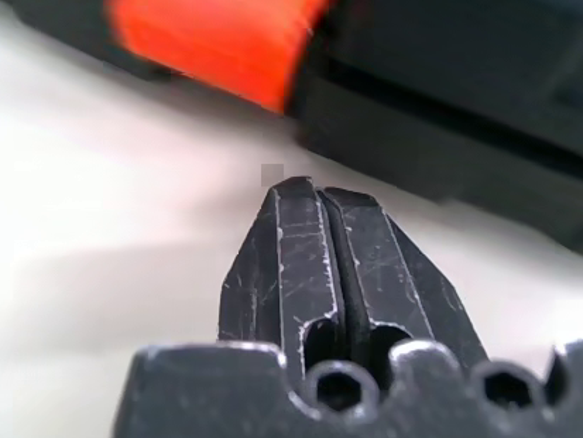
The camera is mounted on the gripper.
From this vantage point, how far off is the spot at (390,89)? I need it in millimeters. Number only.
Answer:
102
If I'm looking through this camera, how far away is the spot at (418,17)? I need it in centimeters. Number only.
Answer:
9.0
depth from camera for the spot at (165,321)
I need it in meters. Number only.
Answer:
0.108
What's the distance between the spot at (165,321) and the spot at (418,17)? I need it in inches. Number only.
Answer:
2.8
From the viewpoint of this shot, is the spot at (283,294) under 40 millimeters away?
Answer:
No.
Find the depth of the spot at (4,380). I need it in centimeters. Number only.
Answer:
9.9
